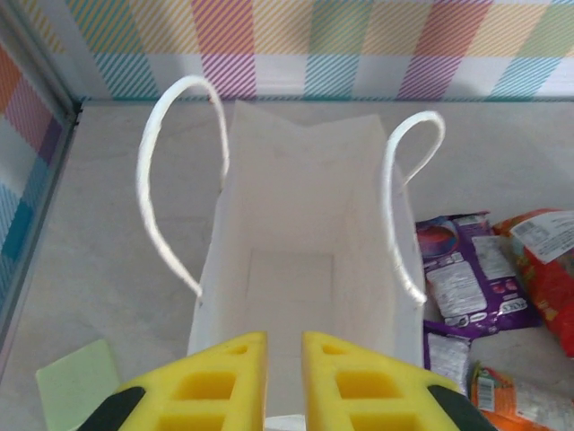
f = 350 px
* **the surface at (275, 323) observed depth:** 44.4 cm
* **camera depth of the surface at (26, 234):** 54.1 cm
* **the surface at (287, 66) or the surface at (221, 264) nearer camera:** the surface at (221, 264)
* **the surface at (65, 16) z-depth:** 51.0 cm
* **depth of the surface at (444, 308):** 43.5 cm
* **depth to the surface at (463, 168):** 57.3 cm
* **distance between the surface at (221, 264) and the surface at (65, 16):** 51.5 cm
